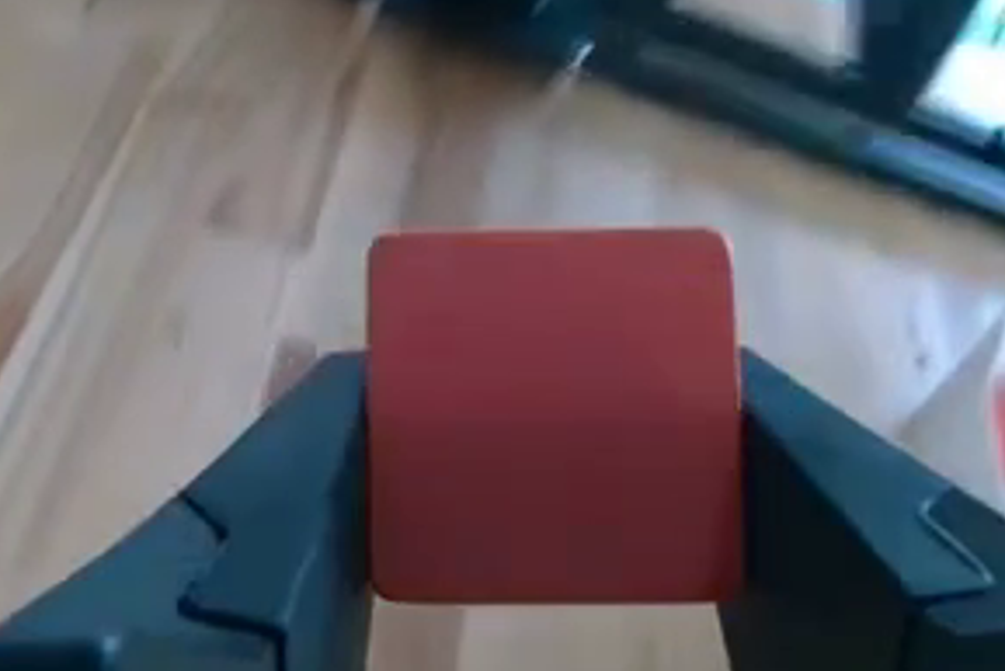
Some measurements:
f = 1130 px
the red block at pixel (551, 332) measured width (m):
0.030
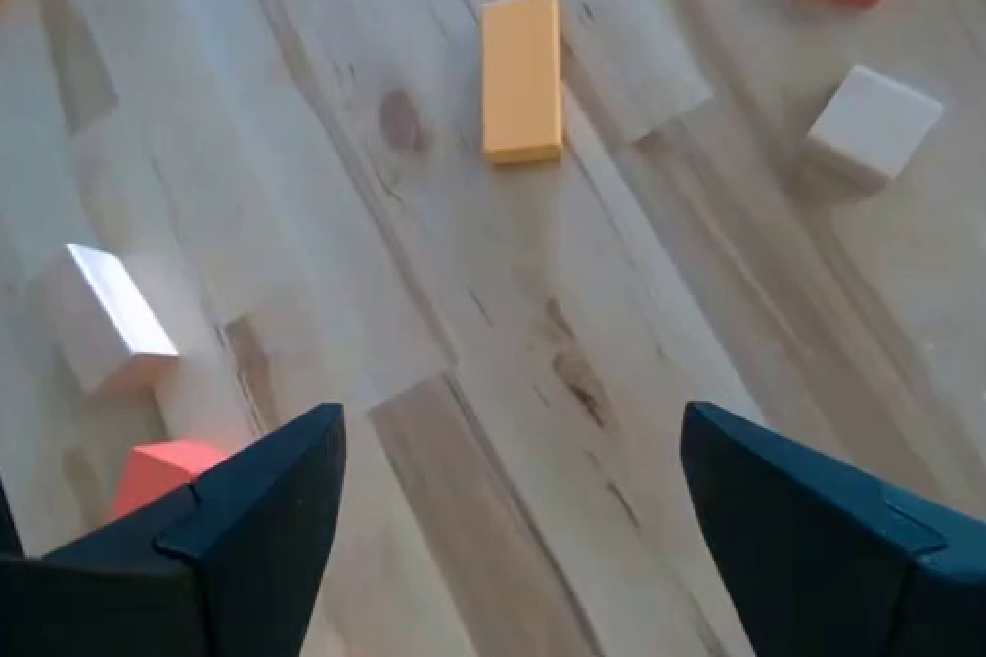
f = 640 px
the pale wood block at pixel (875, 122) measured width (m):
0.031
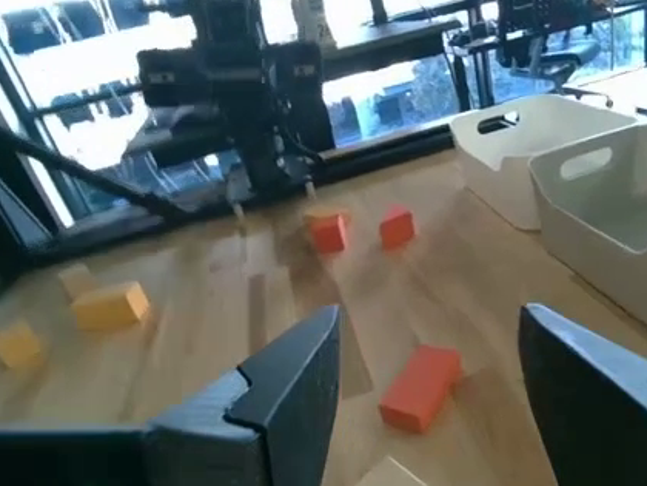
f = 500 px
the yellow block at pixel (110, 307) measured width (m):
0.043
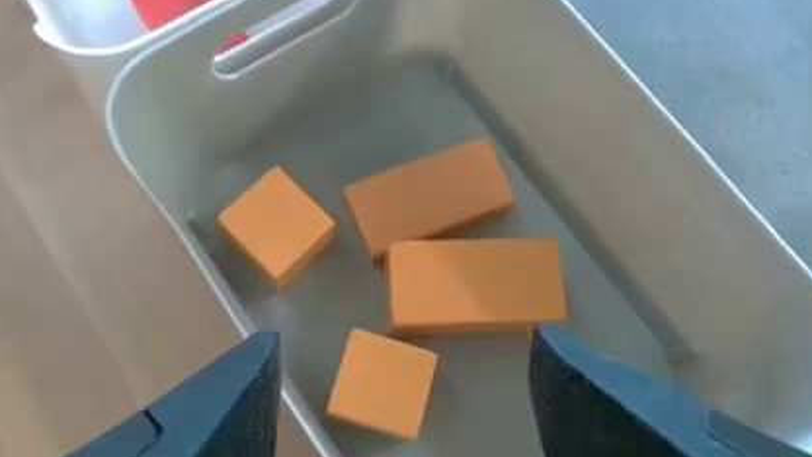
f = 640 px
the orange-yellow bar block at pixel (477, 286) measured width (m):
0.032
